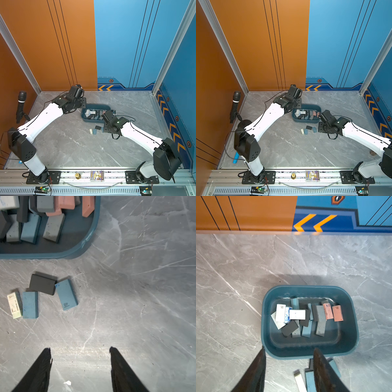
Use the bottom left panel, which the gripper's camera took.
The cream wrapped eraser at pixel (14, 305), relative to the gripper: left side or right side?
left
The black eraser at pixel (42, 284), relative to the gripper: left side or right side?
left
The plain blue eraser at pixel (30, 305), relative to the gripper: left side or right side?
left
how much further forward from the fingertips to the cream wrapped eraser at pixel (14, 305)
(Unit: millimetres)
112 mm
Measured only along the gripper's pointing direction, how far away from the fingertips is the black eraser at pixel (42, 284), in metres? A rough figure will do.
0.12 m
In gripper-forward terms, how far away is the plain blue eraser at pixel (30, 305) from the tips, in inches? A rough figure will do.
4 in
